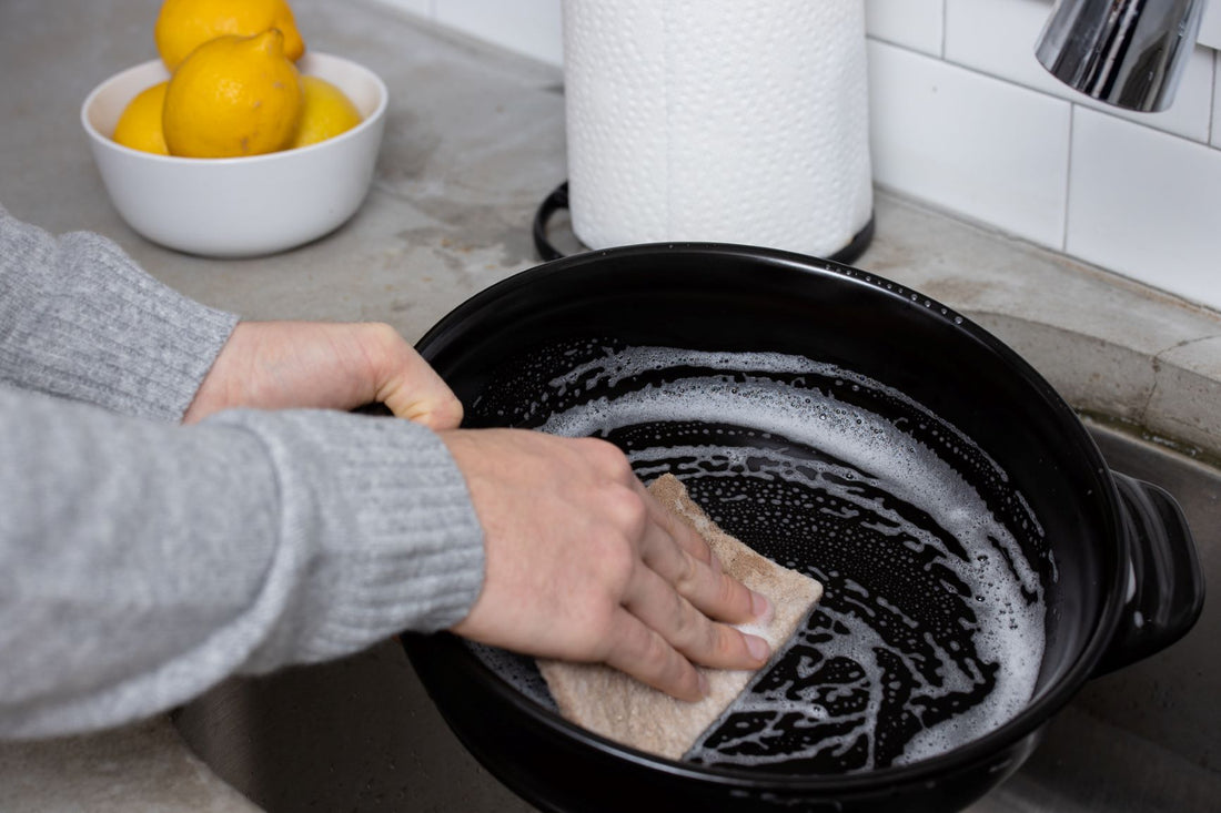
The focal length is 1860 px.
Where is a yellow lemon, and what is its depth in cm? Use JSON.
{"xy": [233, 99], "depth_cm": 90.7}
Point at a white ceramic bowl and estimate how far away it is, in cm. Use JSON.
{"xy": [240, 182], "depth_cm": 93.5}
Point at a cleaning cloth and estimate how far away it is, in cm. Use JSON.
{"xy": [656, 707], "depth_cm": 71.2}
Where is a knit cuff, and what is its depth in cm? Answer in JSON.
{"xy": [366, 532], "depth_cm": 62.1}
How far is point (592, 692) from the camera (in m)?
0.693
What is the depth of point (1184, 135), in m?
0.888
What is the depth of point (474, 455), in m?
0.674
